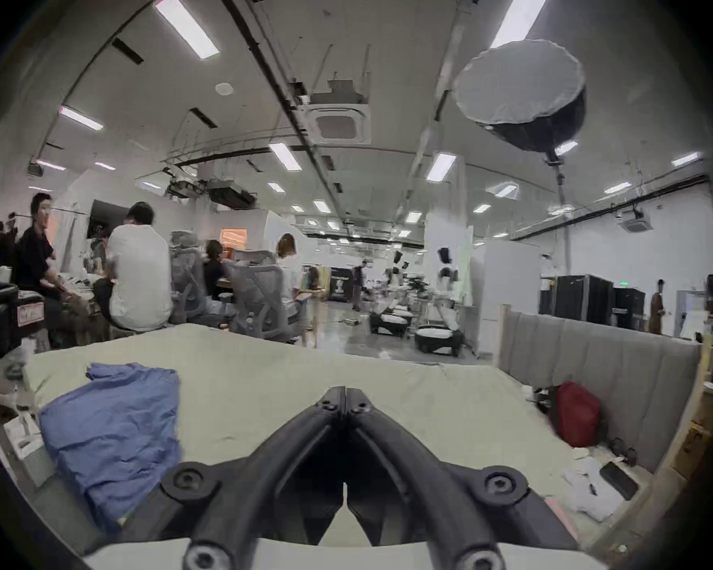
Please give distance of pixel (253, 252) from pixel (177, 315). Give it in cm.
approximately 95.4 centimetres
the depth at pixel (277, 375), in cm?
approximately 79.2 centimetres
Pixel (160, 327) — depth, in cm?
approximately 104.0 centimetres
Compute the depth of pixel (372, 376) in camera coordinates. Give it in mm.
approximately 922 millimetres
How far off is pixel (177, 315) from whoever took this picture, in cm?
approximately 149.8 centimetres
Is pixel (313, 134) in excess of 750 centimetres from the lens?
no
